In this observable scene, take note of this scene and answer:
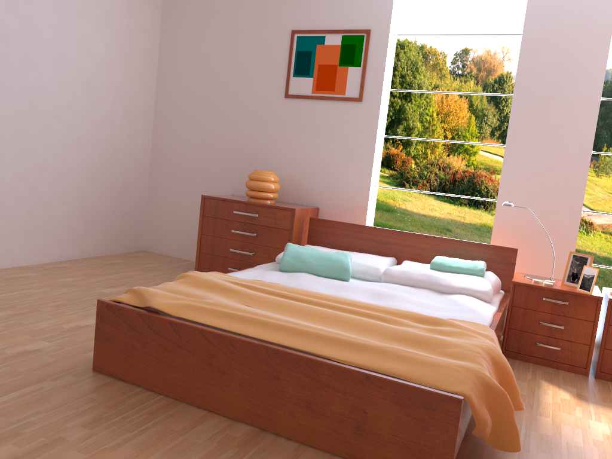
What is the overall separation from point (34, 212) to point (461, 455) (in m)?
3.29

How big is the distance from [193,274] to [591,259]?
2077mm

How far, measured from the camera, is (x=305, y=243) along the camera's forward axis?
13.0ft

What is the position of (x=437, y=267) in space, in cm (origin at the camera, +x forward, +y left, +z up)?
(312, -77, -22)

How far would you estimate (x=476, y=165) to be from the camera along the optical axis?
18.3 ft

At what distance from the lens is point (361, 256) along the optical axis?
11.2ft

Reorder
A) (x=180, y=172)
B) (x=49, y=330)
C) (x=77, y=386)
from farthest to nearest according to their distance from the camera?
(x=180, y=172), (x=49, y=330), (x=77, y=386)

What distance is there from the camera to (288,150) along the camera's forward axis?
419 cm

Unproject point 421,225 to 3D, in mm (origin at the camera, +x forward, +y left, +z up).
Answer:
(5828, -1272, 43)

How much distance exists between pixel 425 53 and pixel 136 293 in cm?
456

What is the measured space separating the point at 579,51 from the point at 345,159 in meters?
1.67

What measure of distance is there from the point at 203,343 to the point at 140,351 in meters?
0.30

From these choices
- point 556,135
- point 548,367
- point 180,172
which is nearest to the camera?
point 548,367

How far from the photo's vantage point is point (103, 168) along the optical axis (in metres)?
4.29

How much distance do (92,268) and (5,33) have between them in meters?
1.67

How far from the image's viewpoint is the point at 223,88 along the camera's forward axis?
4.41m

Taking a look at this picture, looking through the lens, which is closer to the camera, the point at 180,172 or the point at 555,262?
the point at 555,262

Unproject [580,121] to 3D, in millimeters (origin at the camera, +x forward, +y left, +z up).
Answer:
(3318, -1719, 675)

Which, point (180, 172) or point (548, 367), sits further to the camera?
point (180, 172)

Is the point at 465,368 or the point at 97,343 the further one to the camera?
the point at 97,343

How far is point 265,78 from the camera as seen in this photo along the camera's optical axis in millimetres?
4241

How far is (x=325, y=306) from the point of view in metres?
2.24

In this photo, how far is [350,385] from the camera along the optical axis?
5.48ft
